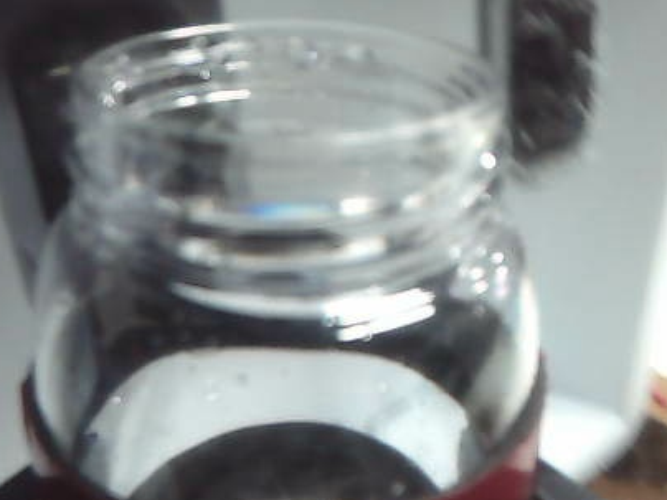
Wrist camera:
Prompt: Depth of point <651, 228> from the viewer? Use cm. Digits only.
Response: 23.3

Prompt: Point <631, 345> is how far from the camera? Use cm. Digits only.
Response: 25.4

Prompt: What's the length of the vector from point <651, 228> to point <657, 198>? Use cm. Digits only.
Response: 1.0

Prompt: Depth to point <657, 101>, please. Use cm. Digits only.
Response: 21.4

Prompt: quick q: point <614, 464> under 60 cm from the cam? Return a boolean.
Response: True

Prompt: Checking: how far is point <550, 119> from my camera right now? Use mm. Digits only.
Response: 178

